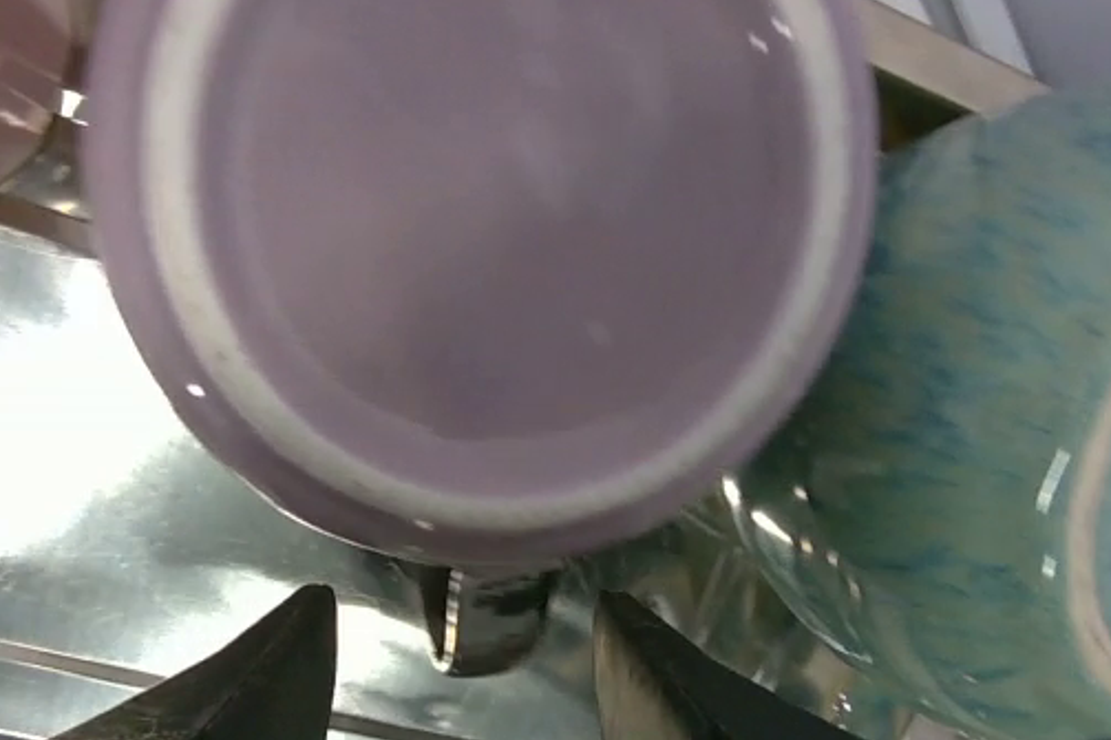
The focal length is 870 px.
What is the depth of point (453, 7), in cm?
7.9
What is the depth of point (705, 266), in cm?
9.0
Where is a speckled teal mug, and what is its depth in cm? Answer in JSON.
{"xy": [968, 506], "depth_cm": 11.4}
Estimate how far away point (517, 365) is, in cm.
9.0
